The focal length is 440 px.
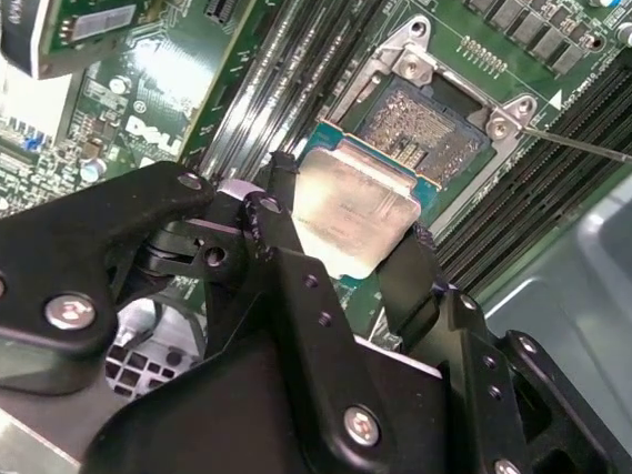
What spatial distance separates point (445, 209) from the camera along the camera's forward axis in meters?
0.210

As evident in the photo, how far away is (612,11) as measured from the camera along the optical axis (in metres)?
0.162

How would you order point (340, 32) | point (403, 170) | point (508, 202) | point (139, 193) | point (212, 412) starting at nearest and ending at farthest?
point (212, 412) < point (139, 193) < point (403, 170) < point (340, 32) < point (508, 202)

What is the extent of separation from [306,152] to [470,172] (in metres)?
0.097

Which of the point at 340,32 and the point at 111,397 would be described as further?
the point at 340,32

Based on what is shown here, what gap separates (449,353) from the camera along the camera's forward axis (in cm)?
9.8

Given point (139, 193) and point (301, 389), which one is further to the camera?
point (139, 193)

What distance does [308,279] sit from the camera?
87 mm

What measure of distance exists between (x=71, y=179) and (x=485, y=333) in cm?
19.8

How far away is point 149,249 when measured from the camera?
96 mm

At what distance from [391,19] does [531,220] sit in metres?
0.115

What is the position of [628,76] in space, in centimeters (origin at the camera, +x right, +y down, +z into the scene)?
(12.2, -6.3, 17.0)

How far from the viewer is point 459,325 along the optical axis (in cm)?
10.7

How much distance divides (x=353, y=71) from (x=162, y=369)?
0.227 metres

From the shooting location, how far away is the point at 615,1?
0.153 m

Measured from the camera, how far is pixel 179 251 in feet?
0.328

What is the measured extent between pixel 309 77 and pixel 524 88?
8.8cm

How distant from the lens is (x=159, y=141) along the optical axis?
0.655 ft

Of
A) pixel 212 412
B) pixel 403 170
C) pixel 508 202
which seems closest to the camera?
pixel 212 412

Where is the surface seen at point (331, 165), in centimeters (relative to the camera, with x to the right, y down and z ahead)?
(0.5, -2.2, 13.5)

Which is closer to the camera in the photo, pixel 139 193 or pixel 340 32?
pixel 139 193

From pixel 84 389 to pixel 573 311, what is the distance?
199mm

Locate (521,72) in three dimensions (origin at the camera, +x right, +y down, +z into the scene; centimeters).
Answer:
(8.2, -6.6, 17.5)
